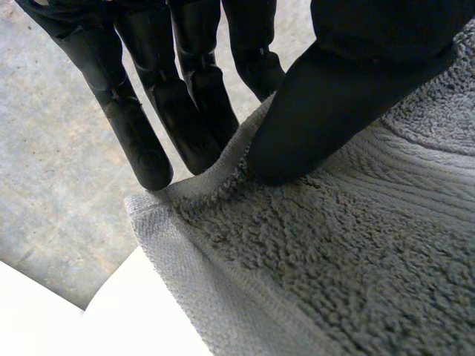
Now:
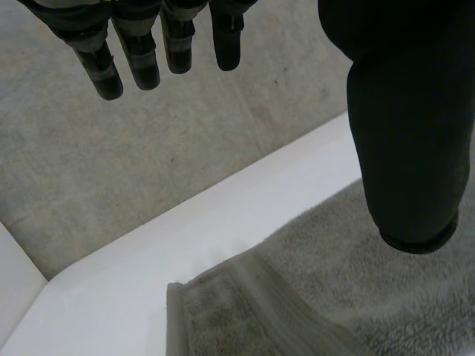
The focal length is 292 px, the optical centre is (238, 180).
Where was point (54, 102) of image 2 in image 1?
[12, 106]
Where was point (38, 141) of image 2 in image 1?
[12, 158]
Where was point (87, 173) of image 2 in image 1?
[82, 179]
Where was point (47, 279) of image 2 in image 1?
[83, 309]
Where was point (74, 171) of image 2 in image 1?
[67, 181]
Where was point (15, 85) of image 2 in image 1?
out of view
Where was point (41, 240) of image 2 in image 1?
[60, 269]
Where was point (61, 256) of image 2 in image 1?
[88, 279]
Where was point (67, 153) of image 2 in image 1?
[52, 163]
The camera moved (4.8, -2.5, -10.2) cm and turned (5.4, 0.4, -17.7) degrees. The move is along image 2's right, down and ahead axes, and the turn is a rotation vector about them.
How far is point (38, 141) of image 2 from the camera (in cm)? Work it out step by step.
In image 1: (12, 158)
Lens distortion: small
Corrected for the turn = (12, 158) rotated by (-5.4, -0.4, 17.7) degrees = (25, 118)
Disparity in y = 118 − 141 = -23 px
Pixels from centre = 118 − 180 = -62 px
Depth = (focal length × move down − pixels from centre × move ahead) / disparity = (292 × (-2.5) − (-62) × (-10.2)) / (-23) = (-730 − 632.4) / (-23) = -1362.4 / (-23) = 59.2 cm
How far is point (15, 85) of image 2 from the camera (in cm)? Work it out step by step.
In image 1: out of view, so can't triangulate
Depth ≈ 55.6 cm
